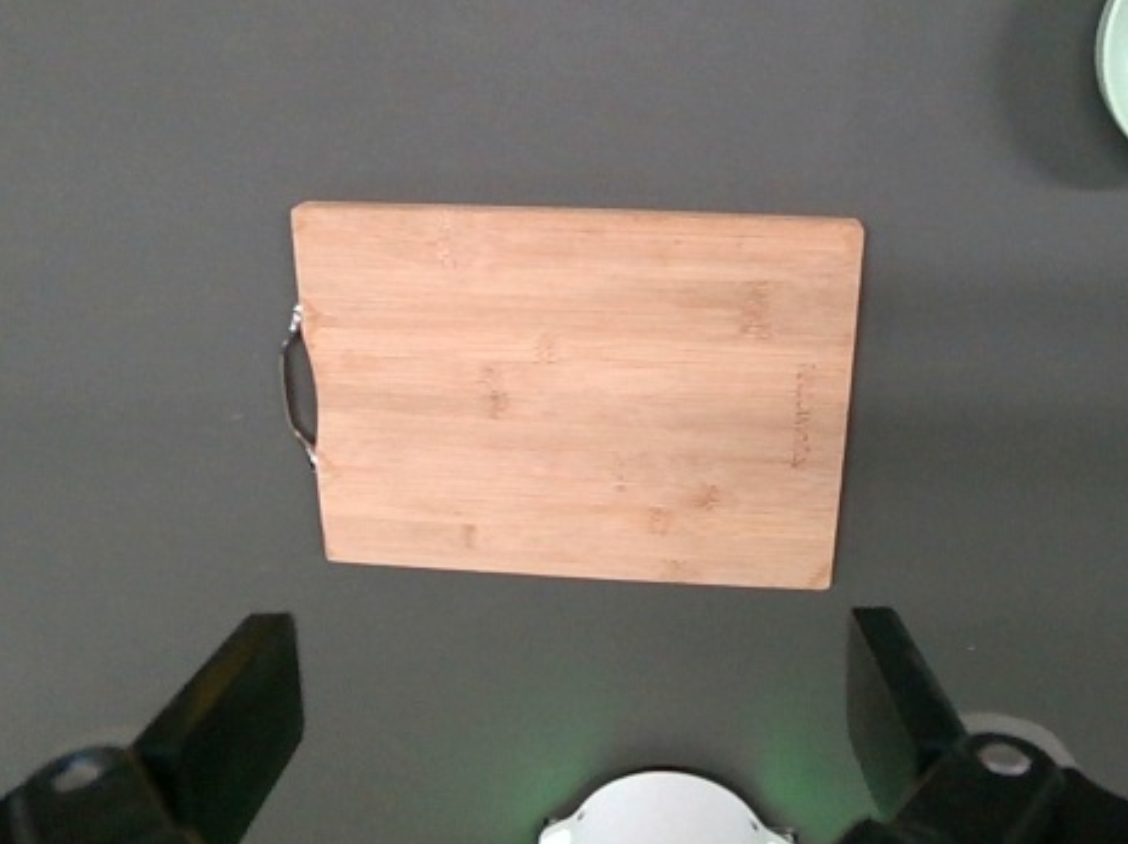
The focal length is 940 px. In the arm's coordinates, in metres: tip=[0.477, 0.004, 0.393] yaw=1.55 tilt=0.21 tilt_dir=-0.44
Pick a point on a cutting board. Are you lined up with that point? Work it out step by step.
Cutting board: pixel (566, 391)
Spot straight below the gripper: (676, 232)
Error right in the picture ≈ -0.068 m
Error up in the picture ≈ -0.097 m
Picture right, in the arm's axes = (cos(yaw), sin(yaw)) = (cos(1.55), sin(1.55)) = (0.021, 1.000)
Picture up, in the arm's axes = (-sin(yaw), cos(yaw)) = (-1.000, 0.021)
Move = error right × picture right + error up × picture up = -0.068 × (0.021, 1.000) + (-0.097) × (-1.000, 0.021) = (0.096, -0.070) m
Goal = tip + move = (0.477, 0.004) + (0.096, -0.070) = (0.573, -0.066) m
Length of the move = √(0.096² + (-0.070)²) = 0.119 m
Lined up (within 0.02 m)? 0.119 ≥ 0.02, so no
